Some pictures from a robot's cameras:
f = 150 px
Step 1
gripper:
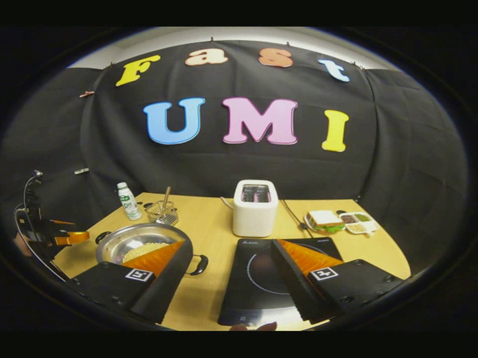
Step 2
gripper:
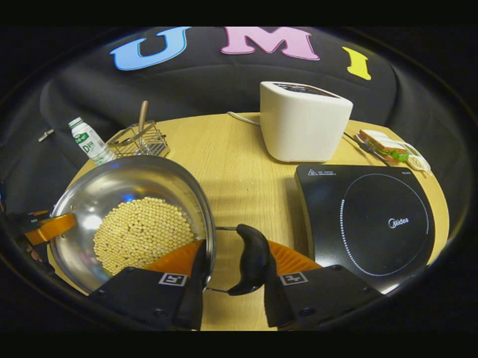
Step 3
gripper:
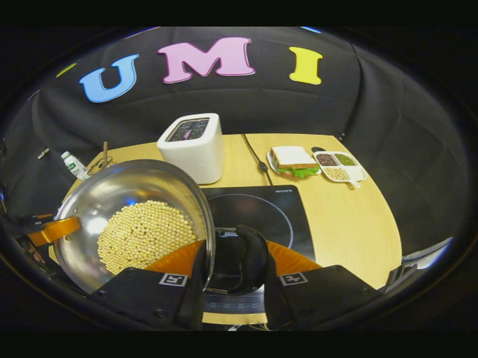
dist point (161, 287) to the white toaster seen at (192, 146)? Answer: About 10.5 in.
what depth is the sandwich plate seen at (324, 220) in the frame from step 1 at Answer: Somewhere near 16.6 in.
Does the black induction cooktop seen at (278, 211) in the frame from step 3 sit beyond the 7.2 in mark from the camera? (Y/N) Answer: Y
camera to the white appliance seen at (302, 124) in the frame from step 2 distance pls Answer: Looks like 7.5 in.
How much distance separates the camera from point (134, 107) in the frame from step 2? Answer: It's 17.7 in away.
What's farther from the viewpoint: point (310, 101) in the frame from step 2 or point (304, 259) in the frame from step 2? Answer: Point (310, 101) in the frame from step 2 is further away.
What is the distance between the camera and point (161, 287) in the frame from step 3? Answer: Looks like 1.8 in.
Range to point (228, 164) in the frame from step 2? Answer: That's 11.2 in.
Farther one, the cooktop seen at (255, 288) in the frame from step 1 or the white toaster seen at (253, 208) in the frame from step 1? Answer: The white toaster lies farther out.
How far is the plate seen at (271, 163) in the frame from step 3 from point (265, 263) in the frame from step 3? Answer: Looks like 13.4 in.
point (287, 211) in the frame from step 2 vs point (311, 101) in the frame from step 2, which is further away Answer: Point (287, 211) in the frame from step 2, I'd say.
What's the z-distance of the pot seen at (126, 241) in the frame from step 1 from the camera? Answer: The pot seen at (126, 241) in the frame from step 1 sits about 11.5 in away.
